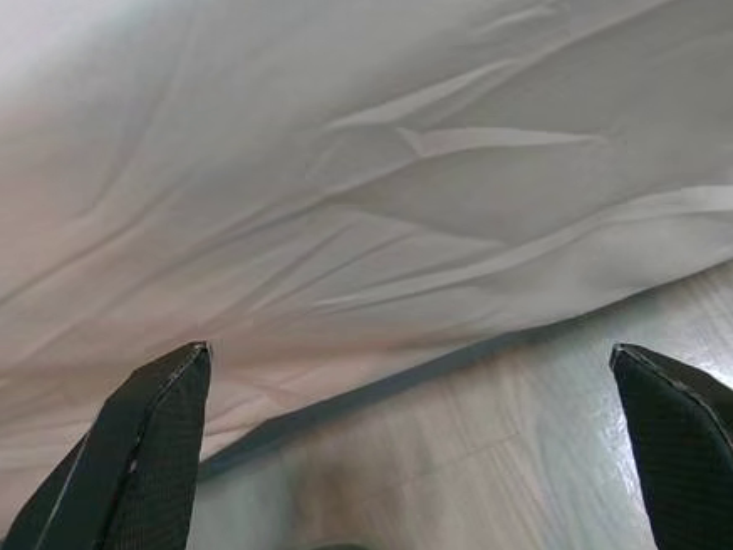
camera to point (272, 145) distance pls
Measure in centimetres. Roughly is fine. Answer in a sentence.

From the lens, point (272, 145) is about 15 cm away.

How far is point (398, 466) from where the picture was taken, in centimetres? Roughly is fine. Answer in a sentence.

Point (398, 466) is at a depth of 54 cm.

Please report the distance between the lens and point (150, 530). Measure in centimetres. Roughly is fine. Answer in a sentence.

From where the picture was taken, point (150, 530) is about 8 cm away.

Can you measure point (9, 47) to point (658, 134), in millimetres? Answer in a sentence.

A straight line from point (9, 47) to point (658, 134) would be 177 mm long.

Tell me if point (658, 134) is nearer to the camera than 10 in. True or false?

true

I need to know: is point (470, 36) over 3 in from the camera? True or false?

true

